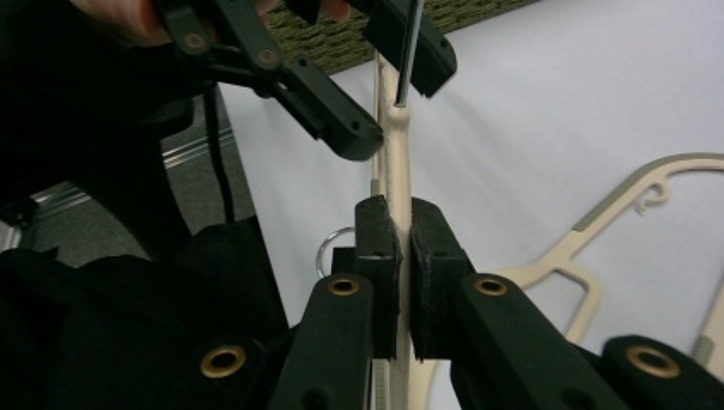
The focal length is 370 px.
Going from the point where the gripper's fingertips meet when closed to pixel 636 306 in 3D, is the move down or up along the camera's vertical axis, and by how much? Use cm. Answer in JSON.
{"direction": "down", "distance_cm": 4.8}

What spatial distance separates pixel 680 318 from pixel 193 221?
44.12 inches

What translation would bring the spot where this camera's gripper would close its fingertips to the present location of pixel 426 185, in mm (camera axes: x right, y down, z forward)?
(38, -20, 156)

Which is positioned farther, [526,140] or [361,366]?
[526,140]

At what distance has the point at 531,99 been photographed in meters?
0.305

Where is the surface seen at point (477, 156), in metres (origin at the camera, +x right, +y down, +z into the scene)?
(0.087, -0.036, 0.278)

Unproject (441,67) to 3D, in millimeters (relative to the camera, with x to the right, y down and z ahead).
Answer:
(32, -55, 147)

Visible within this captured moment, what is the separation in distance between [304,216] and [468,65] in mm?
213

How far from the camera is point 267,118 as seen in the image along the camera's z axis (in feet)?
1.133

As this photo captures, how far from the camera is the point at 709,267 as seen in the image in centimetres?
20.3

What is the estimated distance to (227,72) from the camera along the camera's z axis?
0.134 m

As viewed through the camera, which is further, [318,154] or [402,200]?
[318,154]

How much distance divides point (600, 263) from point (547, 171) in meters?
0.074

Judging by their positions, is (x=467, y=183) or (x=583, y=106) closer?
(x=467, y=183)

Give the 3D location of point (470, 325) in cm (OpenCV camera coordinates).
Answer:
(1.9, 2.1, 6.3)

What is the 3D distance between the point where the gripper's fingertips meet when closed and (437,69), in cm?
7.4

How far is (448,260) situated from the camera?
73 mm

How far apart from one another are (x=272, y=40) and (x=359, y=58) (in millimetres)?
254

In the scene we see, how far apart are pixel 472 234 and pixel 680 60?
0.820 ft

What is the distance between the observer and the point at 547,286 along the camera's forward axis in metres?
0.210

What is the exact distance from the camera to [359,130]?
0.137m

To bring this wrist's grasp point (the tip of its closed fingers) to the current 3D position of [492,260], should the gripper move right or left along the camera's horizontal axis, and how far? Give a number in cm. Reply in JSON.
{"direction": "right", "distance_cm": 7.0}

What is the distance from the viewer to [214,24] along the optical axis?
5.29 inches

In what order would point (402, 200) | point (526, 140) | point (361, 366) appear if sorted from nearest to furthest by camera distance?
point (361, 366) → point (402, 200) → point (526, 140)

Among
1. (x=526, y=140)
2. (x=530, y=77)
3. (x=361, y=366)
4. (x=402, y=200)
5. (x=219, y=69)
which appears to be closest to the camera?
(x=361, y=366)

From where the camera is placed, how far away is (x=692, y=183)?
0.774 ft

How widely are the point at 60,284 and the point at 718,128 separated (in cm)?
46.9
